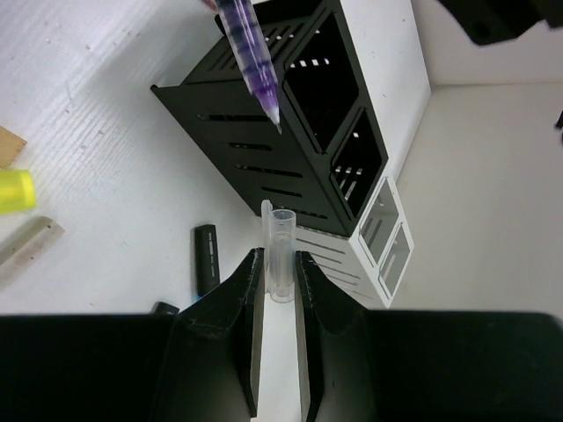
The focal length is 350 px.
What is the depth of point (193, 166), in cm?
33.6
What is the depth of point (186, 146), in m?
0.325
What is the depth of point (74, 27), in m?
0.237
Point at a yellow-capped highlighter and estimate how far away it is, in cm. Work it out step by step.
Location: (16, 184)
Opposite edges: (17, 170), (17, 210)
Span in pixels = 210 - 170 = 40 px
Physical span ≈ 2.5 cm
Depth = focal length * physical span / span in pixels = 350 * 2.5 / 40 = 21.9 cm
